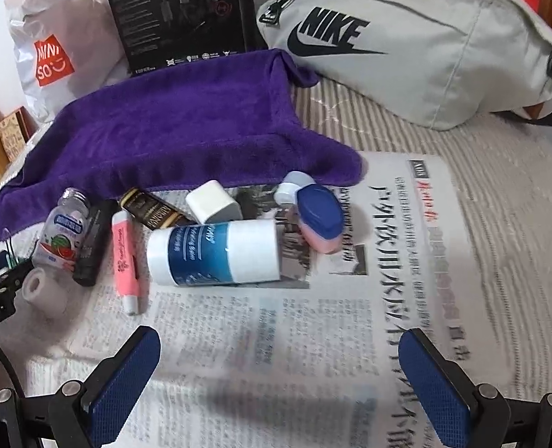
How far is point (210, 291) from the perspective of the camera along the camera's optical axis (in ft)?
0.53

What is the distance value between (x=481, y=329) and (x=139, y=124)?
0.37m

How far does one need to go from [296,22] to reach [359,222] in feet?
0.88

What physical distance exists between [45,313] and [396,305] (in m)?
0.24

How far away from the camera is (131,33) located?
33.1 cm

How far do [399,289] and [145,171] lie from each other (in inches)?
7.81

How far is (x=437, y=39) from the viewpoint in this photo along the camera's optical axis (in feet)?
0.57

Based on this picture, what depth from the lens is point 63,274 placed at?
16.8cm

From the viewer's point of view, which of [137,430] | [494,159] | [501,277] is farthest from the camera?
[494,159]

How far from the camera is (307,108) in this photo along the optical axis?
10.97 inches

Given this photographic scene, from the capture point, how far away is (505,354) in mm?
116

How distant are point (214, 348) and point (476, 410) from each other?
12.9cm

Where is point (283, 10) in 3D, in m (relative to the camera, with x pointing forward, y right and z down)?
(0.294, 0.009, -0.287)

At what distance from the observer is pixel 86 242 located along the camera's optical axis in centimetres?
18.3

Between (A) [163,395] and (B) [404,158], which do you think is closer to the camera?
(A) [163,395]

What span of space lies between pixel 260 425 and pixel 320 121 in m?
0.26

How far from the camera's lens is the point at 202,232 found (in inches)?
5.81

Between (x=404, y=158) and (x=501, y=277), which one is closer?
(x=501, y=277)

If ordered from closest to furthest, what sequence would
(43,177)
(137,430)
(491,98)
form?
(137,430) → (491,98) → (43,177)

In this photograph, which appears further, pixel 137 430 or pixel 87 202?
pixel 87 202

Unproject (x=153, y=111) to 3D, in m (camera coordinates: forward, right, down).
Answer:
(0.301, -0.149, -0.141)

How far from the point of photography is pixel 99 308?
160 millimetres

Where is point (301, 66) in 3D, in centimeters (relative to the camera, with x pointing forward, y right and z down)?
(31.8, 3.2, -20.3)
